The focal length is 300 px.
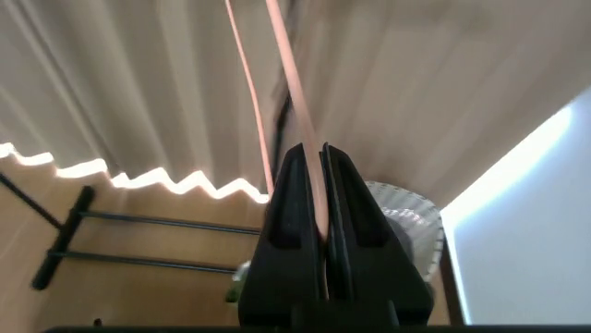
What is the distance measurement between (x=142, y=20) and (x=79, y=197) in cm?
76.9

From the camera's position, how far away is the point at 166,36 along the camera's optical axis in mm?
752

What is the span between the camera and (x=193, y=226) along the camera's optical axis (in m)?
1.142

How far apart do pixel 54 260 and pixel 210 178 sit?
0.588 meters

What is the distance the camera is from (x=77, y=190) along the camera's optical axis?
3.781ft

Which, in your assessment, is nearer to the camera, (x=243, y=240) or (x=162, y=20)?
(x=162, y=20)

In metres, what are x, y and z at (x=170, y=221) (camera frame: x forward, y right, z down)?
(1.137, -0.470, 0.209)

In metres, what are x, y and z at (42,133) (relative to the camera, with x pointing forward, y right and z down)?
(1.046, -0.888, -0.113)

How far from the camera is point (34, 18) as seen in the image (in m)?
0.711

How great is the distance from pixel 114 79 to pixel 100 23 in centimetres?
17.4

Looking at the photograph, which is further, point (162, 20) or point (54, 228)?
point (54, 228)

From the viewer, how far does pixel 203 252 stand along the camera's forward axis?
1.103m

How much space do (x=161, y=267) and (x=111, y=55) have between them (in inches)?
27.52

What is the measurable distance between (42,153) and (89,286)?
1.851 feet

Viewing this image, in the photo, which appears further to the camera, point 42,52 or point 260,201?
point 260,201

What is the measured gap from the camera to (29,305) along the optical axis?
93.7 centimetres

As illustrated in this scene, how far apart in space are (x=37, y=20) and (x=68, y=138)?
18.30 inches

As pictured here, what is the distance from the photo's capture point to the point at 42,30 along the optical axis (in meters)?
0.737

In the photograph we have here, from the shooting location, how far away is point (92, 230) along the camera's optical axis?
108.2cm

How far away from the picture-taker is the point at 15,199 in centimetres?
109.0

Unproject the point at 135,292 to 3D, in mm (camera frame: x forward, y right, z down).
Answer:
(1002, -535, 425)
